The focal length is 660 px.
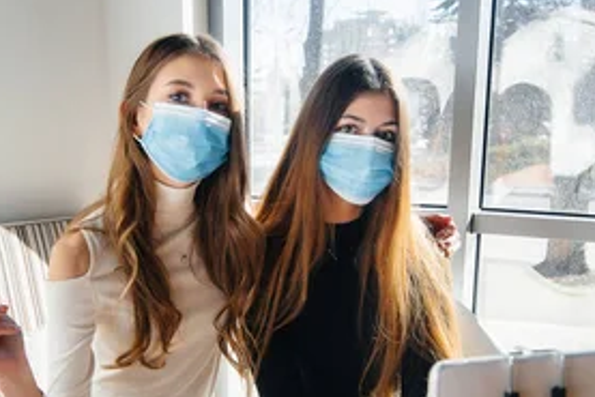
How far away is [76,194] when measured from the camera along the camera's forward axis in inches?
87.8

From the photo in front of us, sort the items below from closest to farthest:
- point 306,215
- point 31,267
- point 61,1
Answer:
point 306,215, point 31,267, point 61,1

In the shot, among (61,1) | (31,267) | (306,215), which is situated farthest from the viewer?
(61,1)

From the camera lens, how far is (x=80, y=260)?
3.82 ft

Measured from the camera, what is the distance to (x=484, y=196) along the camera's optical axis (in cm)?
204

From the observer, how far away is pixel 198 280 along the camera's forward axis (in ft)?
4.23

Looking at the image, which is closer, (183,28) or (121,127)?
(121,127)

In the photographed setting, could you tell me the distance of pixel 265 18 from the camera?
244 cm

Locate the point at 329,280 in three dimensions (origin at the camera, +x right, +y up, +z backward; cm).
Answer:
(6, -16, -128)

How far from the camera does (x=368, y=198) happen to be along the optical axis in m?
1.24

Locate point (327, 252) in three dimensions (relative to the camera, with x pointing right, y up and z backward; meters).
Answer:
(0.06, -0.11, -1.29)

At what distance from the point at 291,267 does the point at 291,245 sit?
0.14ft

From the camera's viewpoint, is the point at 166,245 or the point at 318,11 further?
the point at 318,11

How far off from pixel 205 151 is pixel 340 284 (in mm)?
360

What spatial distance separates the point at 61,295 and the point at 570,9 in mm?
1546

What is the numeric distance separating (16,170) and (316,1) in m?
1.13

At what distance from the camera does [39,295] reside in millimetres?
1872

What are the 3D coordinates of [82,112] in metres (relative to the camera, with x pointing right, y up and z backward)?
(-0.74, 0.29, -2.26)

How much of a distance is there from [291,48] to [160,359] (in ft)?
4.70

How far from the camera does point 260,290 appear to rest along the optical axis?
1242 mm

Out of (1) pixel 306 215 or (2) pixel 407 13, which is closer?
(1) pixel 306 215

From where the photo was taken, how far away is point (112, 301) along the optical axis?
122 cm

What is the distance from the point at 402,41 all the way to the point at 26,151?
4.04 feet
